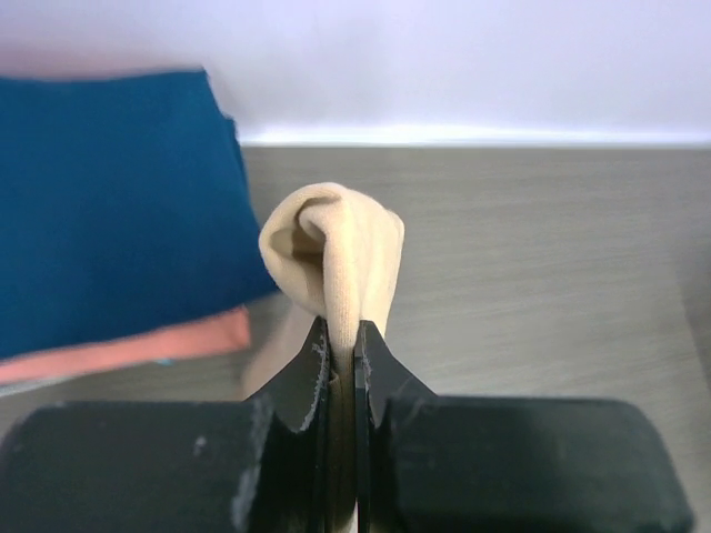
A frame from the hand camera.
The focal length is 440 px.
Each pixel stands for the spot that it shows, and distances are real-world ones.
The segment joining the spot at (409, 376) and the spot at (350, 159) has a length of 17.3 inches.
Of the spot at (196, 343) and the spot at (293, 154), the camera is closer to the spot at (196, 343).
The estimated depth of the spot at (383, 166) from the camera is 20.3 inches.
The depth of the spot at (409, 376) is 3.6 inches.
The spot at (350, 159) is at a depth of 19.9 inches.
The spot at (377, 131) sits 20.2 inches from the camera.
